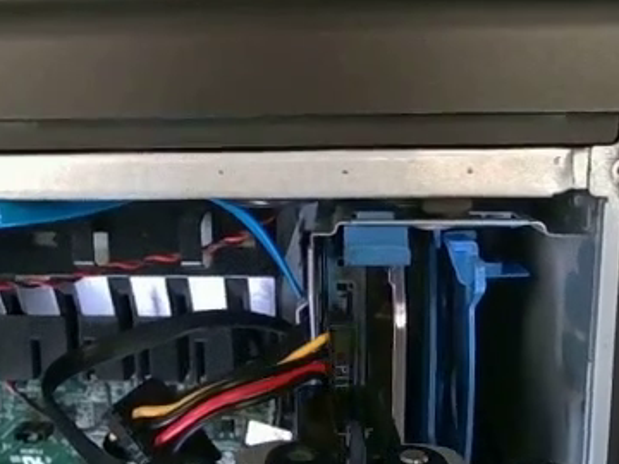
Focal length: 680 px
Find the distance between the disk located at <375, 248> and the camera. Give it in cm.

It's about 16.7 cm away.

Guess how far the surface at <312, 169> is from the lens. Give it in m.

0.155 m, roughly.

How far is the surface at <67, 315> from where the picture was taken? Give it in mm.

Roughly 244 mm.

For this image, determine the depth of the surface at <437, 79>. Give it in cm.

Depth: 15.0 cm.

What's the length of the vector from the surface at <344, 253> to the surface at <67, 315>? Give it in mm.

Around 124 mm.

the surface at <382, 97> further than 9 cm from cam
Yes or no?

yes

